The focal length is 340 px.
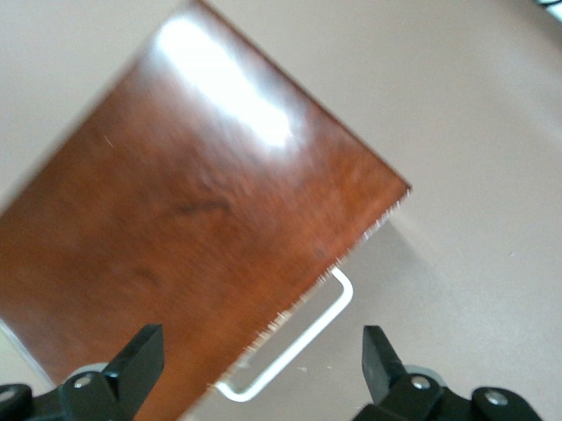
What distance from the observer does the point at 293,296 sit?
27.1 centimetres

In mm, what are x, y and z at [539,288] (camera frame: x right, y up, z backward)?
(334, -98, -440)

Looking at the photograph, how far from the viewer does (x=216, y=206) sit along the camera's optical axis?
28.5 cm

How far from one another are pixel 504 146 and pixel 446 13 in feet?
0.669

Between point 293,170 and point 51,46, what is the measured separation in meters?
0.545

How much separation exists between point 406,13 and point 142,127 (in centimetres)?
41.0

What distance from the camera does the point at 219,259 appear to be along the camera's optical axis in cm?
28.2

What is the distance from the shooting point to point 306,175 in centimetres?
27.6

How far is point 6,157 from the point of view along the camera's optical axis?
22.15 inches

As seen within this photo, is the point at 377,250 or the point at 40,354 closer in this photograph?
the point at 40,354

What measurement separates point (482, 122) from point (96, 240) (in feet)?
1.606

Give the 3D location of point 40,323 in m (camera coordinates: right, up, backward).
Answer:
(-0.218, -0.098, -0.303)

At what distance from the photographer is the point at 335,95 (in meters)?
0.491

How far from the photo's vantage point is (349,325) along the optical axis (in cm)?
46.8

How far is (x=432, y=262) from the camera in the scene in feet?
1.507

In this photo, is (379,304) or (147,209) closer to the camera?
(147,209)

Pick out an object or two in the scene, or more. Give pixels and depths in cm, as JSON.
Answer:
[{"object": "handle", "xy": [301, 340], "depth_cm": 47.6}]
